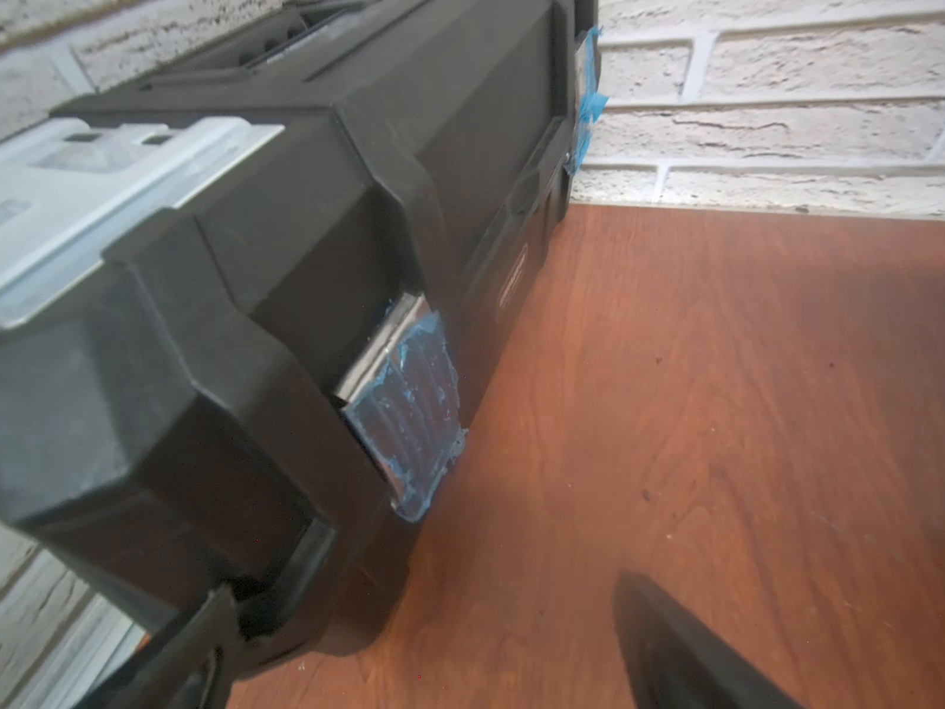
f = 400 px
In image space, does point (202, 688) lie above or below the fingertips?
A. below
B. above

A

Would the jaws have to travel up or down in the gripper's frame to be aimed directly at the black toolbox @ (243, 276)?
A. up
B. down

A

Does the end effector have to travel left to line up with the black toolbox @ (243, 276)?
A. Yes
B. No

A

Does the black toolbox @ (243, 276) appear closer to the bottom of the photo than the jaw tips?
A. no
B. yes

A

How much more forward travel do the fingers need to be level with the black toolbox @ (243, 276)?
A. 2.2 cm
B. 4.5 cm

A

